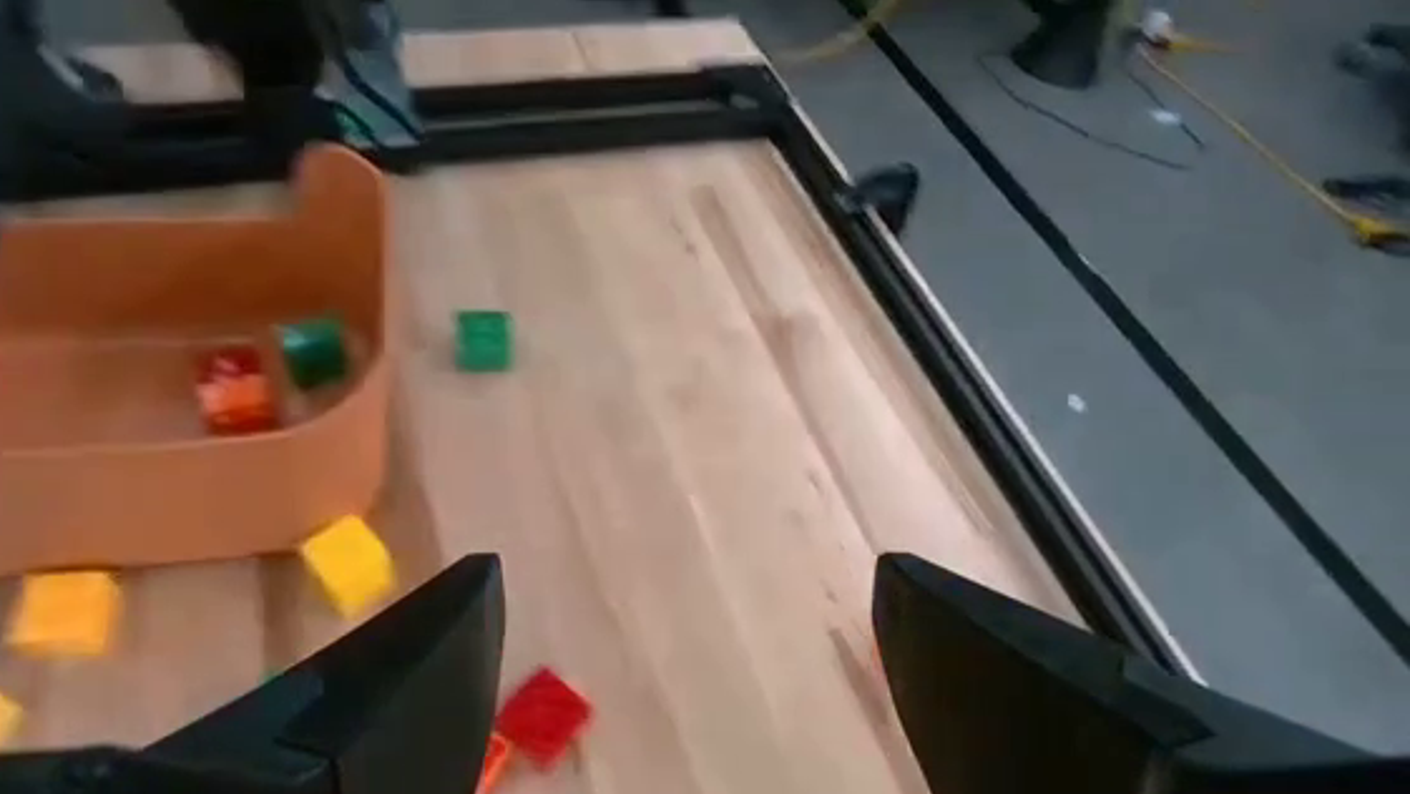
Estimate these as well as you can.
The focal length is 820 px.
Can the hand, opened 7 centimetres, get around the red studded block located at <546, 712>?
Yes
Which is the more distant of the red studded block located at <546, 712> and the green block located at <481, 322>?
Probably the green block.
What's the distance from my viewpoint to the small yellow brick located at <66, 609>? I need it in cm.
The depth is 35.2 centimetres.
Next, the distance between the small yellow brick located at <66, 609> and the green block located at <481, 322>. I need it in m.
approx 0.248 metres
